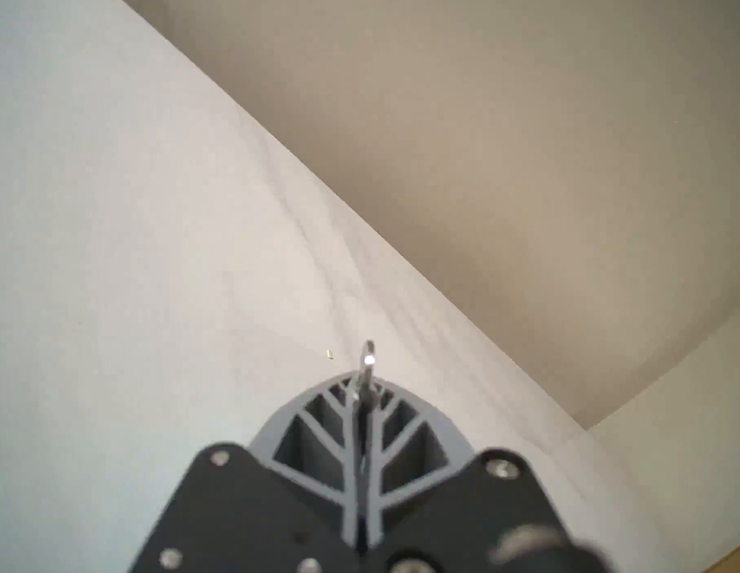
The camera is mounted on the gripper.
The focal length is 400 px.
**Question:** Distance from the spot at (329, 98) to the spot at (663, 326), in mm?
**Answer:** 1169 mm

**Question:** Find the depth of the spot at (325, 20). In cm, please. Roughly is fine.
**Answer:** 74 cm

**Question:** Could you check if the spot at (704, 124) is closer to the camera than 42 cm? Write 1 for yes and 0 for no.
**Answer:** 0

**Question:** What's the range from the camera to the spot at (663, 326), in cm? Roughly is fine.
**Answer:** 114 cm

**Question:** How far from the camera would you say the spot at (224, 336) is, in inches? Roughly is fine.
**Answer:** 10 in

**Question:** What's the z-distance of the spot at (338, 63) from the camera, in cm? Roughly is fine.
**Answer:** 78 cm

